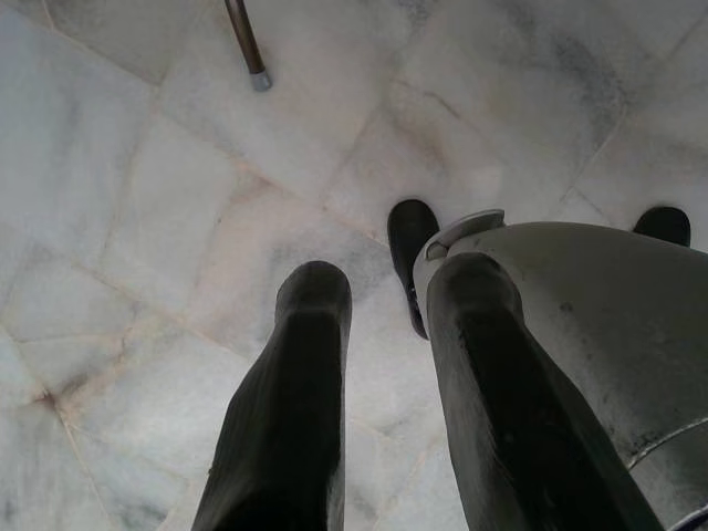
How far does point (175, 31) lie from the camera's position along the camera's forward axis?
1.899 feet

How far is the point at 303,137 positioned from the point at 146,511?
59.8 cm

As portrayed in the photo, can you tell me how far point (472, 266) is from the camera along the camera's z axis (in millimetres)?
93

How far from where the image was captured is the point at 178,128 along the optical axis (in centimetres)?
59.4

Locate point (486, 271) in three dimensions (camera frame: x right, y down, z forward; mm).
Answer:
(26, 1, 91)

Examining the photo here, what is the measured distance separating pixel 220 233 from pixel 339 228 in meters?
0.16

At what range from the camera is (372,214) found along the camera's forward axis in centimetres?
58.8

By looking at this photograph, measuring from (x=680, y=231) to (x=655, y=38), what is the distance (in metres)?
0.24

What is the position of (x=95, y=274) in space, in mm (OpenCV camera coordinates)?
(-365, 14, 628)

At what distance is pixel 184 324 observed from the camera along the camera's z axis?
62.9 cm

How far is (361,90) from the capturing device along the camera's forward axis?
0.58 metres

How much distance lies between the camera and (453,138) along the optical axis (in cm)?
57.8

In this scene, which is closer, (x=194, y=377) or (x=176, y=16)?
(x=176, y=16)

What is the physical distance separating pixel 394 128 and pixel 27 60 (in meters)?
0.49

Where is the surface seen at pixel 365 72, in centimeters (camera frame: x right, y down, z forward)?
(1.1, -24.5, 57.5)

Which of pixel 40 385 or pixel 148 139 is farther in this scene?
pixel 40 385

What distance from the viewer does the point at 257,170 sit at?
0.59m

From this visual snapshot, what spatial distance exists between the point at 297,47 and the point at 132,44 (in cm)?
21.6

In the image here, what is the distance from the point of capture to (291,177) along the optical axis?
0.59 metres

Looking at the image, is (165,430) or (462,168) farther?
(165,430)

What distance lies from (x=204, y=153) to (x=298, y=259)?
187mm
